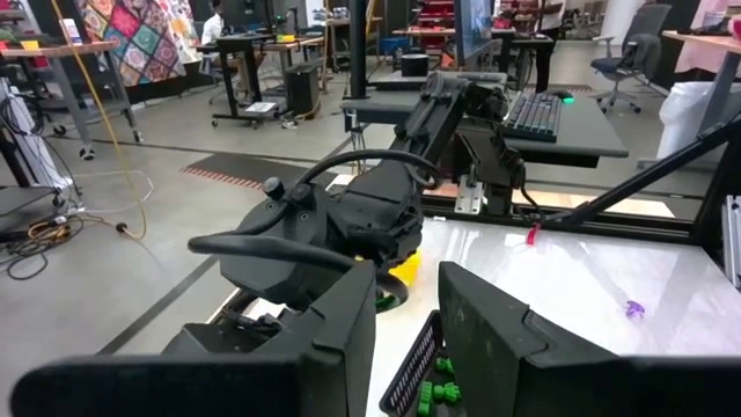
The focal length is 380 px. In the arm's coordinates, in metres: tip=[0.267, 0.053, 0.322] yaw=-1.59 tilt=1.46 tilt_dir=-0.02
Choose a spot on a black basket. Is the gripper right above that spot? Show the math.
Black basket: pixel (418, 365)
Where the gripper would land: below the image
Gap right in the image: about 0.034 m
Gap up in the image: about 0.224 m
Image right, in the arm's axes = (cos(yaw), sin(yaw)) = (cos(-1.59), sin(-1.59)) = (-0.019, -1.000)
Image up, in the arm's axes = (-sin(yaw), cos(yaw)) = (1.000, -0.019)
Move = gap right * image right + gap up * image up = 0.034 * (-0.019, -1.000) + 0.224 * (1.000, -0.019) = (0.223, -0.038) m
Goal = tip + move = (0.267, 0.053) + (0.223, -0.038) = (0.490, 0.015) m
Length of the move = sqrt(0.223^2 + (-0.038)^2) = 0.226 m
Lined up (within 0.02 m)? 0.226 >= 0.02, so no
